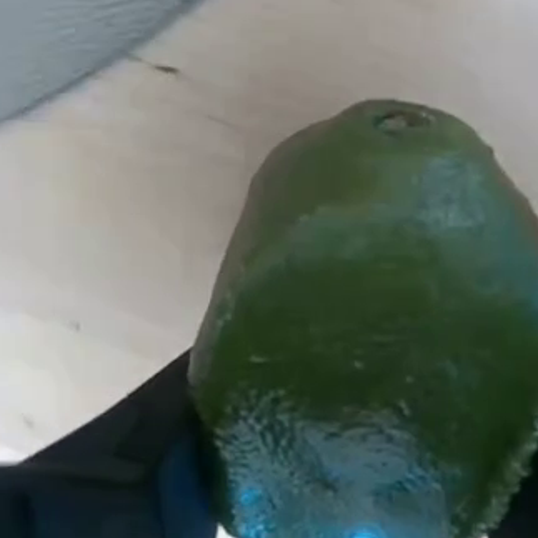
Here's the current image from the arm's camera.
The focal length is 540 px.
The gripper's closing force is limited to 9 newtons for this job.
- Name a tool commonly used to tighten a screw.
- A screwdriver
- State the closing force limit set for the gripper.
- The closing force limit is 9 newtons.
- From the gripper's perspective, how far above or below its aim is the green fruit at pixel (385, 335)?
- 2.5 cm up
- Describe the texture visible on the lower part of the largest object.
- It looks bumpy and glossy, with bluish reflections.
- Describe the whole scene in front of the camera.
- A large green object that looks like an avocado or similar fruit fills much of the view, with dark gripper parts around its lower end. Behind it is a pale, light-colored surface, and part of a gray object with a curved edge shows in the upper left corner.
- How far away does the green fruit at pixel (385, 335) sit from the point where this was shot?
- 6.4 cm
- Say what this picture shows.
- It shows a close-up of a shiny green, fruit-like object near a dark gripper, above a pale surface.
